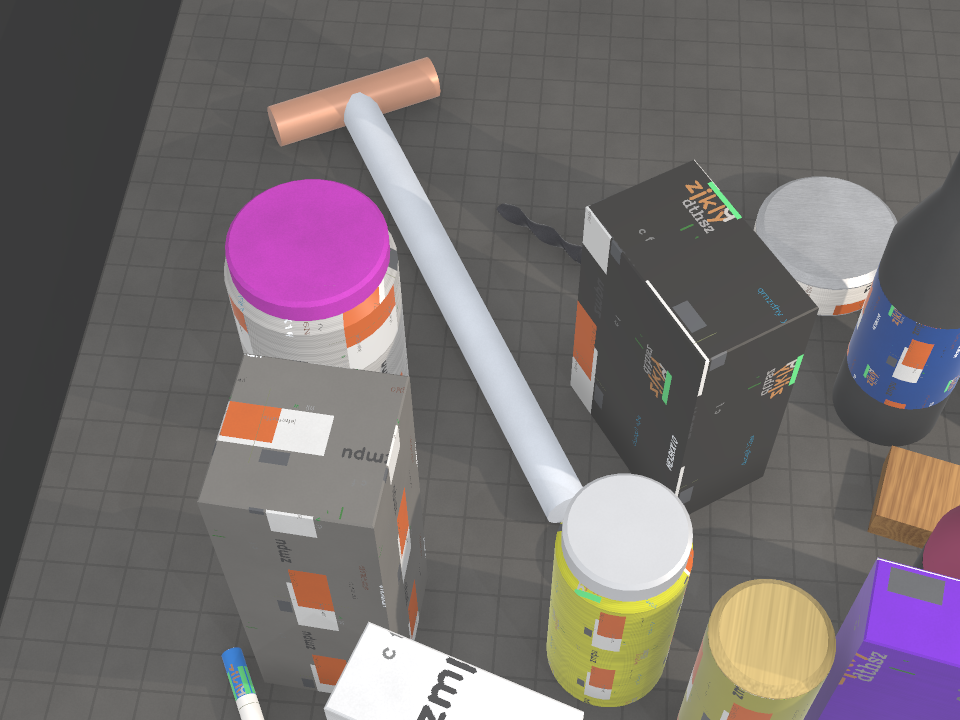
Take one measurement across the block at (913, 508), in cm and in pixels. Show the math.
True size ≈ 4.9 cm
Opposite edges: (904, 542), (929, 456)
Size in the image = √((929 - 904)² + (542 - 456)²) = 90 px
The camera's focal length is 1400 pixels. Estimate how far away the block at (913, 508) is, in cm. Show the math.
Depth = focal length × true size / size in the image = 1400 × 4.9 / 90 = 76.2 cm
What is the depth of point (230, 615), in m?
0.731
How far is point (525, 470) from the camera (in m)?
0.759
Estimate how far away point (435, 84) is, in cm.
91.4
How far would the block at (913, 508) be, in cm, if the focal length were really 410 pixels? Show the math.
Depth = focal length × true size / size in the image = 410 × 4.9 / 90 = 22.3 cm
